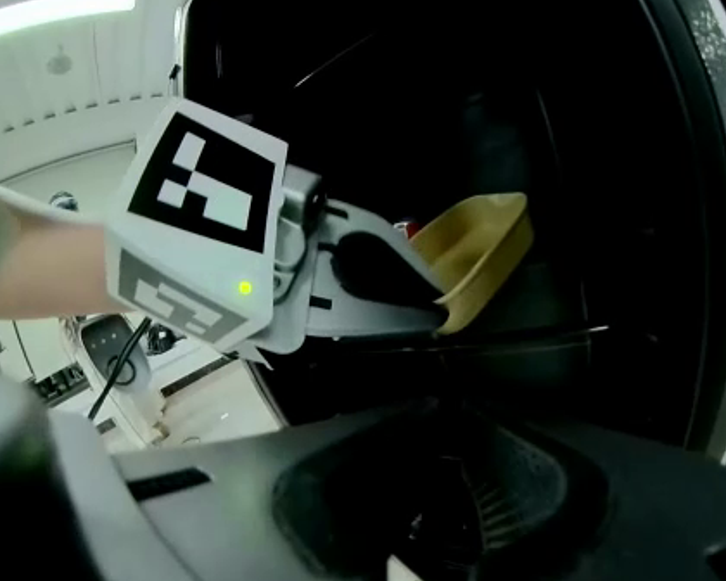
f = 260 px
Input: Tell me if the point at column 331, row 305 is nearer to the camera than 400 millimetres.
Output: Yes
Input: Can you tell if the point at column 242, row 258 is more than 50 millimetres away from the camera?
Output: Yes
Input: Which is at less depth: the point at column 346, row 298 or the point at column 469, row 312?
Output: The point at column 346, row 298
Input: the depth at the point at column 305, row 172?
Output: 138 millimetres
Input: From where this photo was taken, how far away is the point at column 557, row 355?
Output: 365 millimetres
